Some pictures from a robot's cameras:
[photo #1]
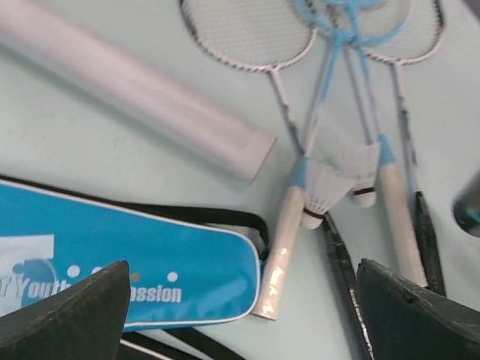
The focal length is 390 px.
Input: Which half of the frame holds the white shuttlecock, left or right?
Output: right
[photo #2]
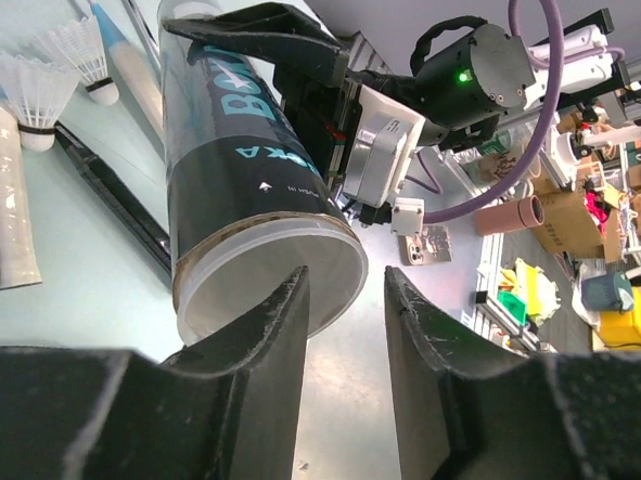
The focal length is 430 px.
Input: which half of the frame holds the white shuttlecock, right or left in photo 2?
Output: left
